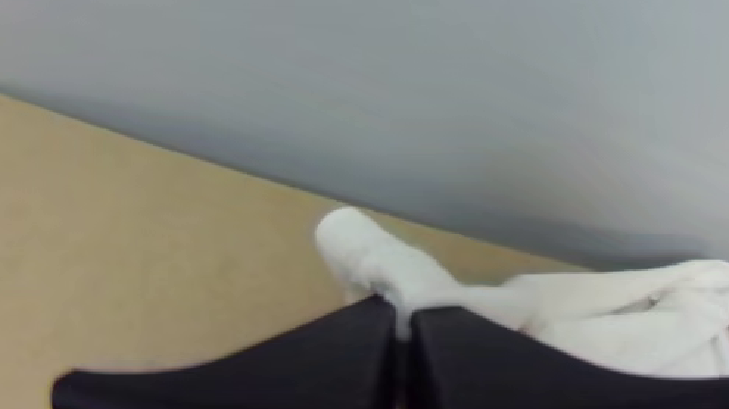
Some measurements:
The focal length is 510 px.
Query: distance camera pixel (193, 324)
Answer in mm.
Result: The depth is 270 mm.
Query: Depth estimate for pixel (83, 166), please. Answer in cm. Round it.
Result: Approximately 30 cm.
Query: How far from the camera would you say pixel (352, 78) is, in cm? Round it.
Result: 29 cm from the camera.
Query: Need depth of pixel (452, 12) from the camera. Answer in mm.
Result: 248 mm.
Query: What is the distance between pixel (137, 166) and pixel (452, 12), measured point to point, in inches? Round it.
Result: Around 9 in.
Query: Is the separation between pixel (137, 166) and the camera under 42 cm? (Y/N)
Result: Y
